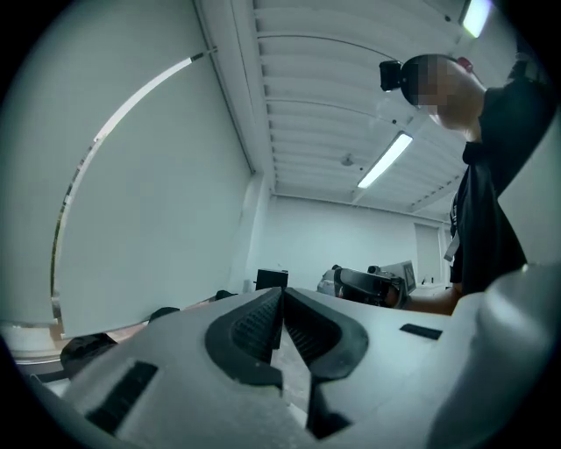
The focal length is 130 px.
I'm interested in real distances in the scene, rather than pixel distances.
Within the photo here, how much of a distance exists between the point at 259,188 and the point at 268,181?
607 mm

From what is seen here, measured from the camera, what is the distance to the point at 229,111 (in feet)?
3.63

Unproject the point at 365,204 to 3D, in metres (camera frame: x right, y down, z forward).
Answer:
(2.080, -0.432, 2.897)

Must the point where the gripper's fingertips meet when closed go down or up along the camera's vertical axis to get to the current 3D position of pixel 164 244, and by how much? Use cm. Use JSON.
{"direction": "down", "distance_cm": 8.2}

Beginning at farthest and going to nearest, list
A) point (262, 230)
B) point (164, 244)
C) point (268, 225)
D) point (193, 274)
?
point (268, 225), point (262, 230), point (193, 274), point (164, 244)

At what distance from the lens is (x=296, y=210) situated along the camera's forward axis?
2998 mm

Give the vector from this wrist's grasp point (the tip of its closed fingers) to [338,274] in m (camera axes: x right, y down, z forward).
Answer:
(0.087, 0.032, 0.089)

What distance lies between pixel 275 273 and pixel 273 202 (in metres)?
1.85

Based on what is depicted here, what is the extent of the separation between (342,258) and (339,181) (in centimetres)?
163.5

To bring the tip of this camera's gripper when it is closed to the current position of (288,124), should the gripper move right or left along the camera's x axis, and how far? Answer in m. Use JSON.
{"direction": "right", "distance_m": 0.099}

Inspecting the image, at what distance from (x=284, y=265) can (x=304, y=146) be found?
222.4cm

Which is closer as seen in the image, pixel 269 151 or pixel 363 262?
pixel 269 151

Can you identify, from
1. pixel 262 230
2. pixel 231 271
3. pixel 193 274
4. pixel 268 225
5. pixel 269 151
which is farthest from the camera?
pixel 268 225

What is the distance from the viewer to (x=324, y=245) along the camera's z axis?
2.74 meters

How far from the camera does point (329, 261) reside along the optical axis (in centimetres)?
263.8

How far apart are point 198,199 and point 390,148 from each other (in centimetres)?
206.3

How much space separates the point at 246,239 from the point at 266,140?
1.50 metres

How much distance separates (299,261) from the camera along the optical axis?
8.709 ft

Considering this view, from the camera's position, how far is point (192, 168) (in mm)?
833

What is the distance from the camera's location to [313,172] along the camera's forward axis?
8.095 feet

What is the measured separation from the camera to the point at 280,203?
3.06m

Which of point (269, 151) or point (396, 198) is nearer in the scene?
point (269, 151)

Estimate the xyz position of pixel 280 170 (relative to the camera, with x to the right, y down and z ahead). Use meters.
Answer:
(0.000, -1.044, 2.552)

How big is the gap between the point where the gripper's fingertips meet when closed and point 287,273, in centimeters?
162.7

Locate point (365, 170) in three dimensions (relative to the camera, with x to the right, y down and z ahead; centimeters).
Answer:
(154.6, -95.4, 210.0)

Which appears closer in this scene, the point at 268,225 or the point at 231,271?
the point at 231,271

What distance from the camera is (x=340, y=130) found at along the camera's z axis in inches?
58.49
